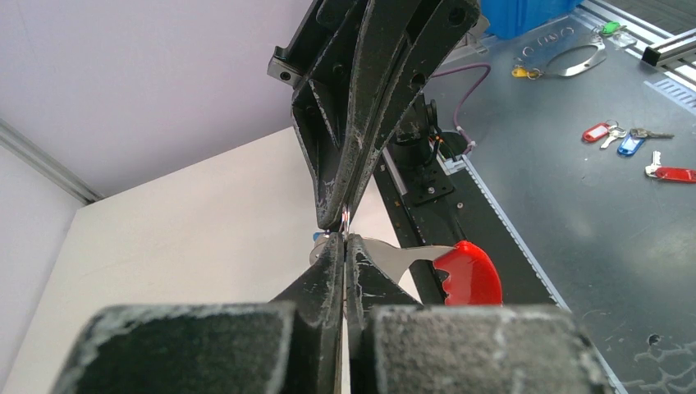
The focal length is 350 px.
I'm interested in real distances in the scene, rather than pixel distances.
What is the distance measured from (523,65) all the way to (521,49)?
0.060 meters

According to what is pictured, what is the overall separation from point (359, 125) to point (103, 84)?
2.592ft

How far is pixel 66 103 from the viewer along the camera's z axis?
73.4 centimetres

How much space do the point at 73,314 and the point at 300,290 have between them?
77.8 centimetres

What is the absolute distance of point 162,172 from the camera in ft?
2.985

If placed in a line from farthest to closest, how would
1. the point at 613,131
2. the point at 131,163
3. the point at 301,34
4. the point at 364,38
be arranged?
the point at 131,163 > the point at 613,131 > the point at 301,34 > the point at 364,38

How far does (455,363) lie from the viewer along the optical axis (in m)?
0.031

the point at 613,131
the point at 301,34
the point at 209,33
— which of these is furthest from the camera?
the point at 209,33

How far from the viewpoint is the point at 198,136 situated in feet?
2.819

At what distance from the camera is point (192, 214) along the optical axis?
726 millimetres

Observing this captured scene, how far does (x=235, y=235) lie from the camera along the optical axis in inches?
25.88

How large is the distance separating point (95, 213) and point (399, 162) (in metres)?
0.725

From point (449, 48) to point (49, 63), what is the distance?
2.717ft

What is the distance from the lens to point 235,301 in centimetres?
56.7

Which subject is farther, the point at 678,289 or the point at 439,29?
the point at 678,289

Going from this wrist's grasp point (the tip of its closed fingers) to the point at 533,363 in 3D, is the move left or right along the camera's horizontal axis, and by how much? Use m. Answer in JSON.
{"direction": "right", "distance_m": 0.018}

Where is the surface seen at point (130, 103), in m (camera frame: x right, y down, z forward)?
(-0.479, -0.207, 0.765)

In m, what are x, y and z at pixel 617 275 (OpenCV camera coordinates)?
(0.331, 0.095, 0.432)

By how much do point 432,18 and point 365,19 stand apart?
0.099 feet

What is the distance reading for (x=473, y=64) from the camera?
0.770 meters

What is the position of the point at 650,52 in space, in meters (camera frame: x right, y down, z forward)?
(0.537, -0.260, 0.625)

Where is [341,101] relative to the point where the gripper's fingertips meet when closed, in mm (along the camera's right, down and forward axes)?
(-3, -68, 34)

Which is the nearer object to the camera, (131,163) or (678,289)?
(678,289)

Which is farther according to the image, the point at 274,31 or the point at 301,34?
the point at 274,31

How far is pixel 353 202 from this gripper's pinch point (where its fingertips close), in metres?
0.023

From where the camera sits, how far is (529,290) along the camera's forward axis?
448 millimetres

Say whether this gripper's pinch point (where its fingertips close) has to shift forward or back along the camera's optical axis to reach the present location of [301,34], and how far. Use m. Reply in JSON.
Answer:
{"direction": "forward", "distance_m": 0.038}
